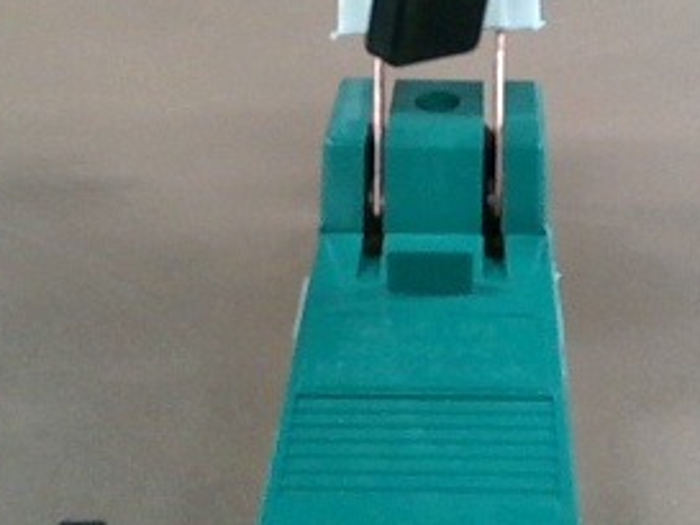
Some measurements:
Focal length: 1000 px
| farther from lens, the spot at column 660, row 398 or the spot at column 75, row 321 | the spot at column 75, row 321 |
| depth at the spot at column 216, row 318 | 0.218m |
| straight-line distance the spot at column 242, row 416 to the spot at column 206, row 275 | 0.048m |
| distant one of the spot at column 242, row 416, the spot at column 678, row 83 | the spot at column 678, row 83 |
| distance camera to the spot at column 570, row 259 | 0.227m |
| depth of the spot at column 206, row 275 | 0.231m |
